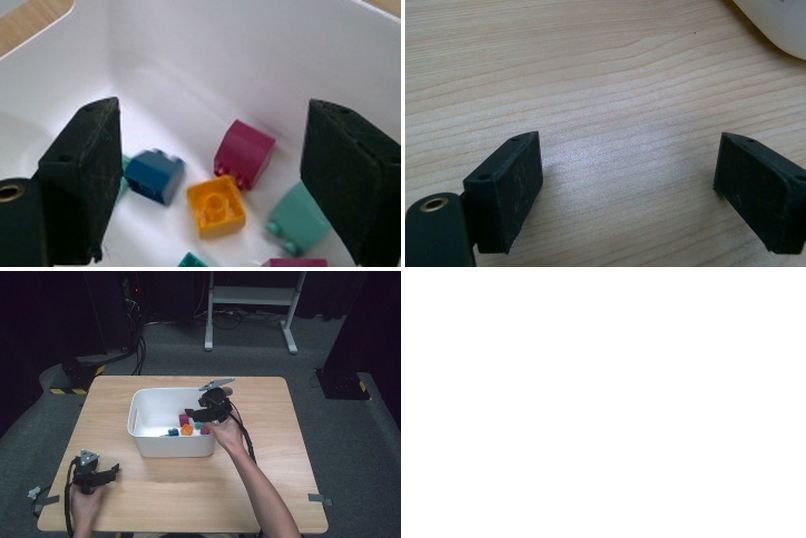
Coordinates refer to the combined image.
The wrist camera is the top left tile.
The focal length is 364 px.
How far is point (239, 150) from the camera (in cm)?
24.6
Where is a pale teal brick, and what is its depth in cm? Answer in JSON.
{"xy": [298, 220], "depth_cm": 23.2}
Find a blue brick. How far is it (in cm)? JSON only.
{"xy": [157, 176], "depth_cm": 24.8}
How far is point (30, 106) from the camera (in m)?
0.283
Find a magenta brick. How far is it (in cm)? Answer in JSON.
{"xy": [244, 150], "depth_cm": 24.5}
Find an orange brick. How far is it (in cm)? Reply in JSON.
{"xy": [216, 206], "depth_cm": 24.2}
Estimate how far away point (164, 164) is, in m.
0.255
